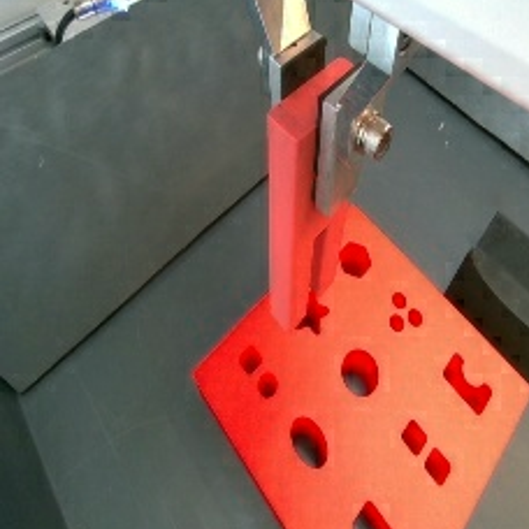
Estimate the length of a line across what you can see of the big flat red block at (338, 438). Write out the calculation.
True size ≈ 22.9 cm
Endpoints: (272, 505), (460, 316)
Size in pixels = √((460 − 272)² + (505 − 316)²) = 267 px
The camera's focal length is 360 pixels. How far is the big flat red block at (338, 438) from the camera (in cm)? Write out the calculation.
Distance from the camera = focal length × true size ÷ size in pixels = 360 × 22.9 ÷ 267 = 30.9 cm
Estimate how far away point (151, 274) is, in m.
0.43
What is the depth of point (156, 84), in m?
0.39
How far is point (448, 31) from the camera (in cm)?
7.2
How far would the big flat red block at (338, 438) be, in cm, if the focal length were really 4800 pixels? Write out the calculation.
Distance from the camera = focal length × true size ÷ size in pixels = 4800 × 22.9 ÷ 267 = 411.7 cm
